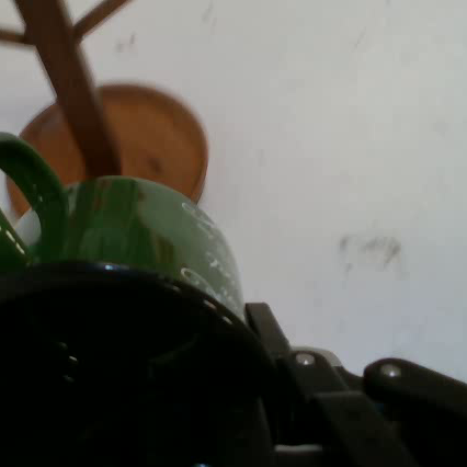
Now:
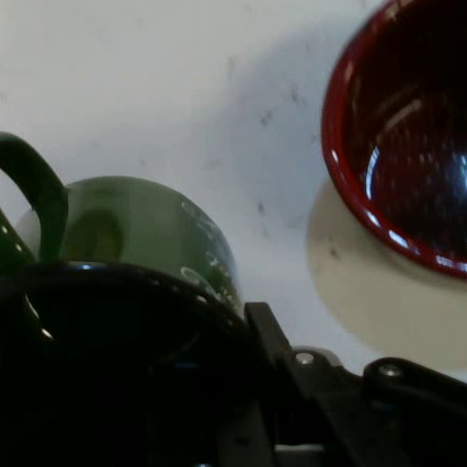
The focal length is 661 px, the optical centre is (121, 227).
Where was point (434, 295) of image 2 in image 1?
out of view
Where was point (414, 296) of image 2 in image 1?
out of view
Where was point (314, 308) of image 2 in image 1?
out of view
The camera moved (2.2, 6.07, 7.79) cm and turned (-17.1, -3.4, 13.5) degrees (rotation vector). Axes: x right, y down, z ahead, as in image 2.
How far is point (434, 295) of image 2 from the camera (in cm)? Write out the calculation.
Match in image 1: out of view, so can't triangulate
Depth ~ 26.7 cm
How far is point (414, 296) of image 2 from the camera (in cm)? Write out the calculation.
Match in image 1: out of view, so can't triangulate
Depth ~ 26.9 cm
